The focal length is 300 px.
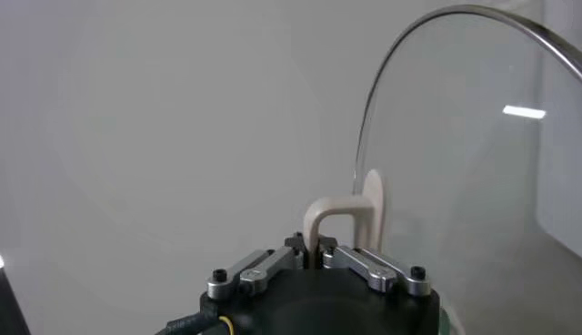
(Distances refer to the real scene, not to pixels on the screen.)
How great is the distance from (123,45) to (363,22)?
518mm

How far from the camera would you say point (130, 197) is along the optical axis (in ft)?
2.529

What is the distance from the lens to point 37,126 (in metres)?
0.760

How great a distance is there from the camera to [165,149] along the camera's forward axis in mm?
714

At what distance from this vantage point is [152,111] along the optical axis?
0.689m

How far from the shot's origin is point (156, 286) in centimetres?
82.9

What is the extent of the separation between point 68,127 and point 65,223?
0.280m

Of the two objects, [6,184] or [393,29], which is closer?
[393,29]

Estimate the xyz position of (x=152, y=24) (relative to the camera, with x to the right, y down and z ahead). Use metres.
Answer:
(-0.301, -0.310, 0.630)

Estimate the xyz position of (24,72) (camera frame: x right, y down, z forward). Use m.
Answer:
(-0.659, -0.239, 0.723)

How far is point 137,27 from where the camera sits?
0.638 m

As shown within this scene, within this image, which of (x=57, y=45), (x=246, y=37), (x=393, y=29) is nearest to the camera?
(x=393, y=29)

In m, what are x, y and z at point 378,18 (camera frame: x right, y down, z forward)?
(0.159, -0.284, 0.558)

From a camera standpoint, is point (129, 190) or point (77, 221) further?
point (77, 221)

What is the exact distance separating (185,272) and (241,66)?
1.827 feet

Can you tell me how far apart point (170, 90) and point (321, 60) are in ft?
1.117

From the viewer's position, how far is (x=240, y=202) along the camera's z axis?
72.1 cm

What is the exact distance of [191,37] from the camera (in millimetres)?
624

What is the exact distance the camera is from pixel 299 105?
0.629 metres

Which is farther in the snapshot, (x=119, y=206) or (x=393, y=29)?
(x=119, y=206)

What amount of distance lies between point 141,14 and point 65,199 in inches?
21.37

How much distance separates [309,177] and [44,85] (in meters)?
0.687

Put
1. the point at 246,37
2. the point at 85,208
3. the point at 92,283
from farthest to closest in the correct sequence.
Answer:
the point at 92,283, the point at 85,208, the point at 246,37
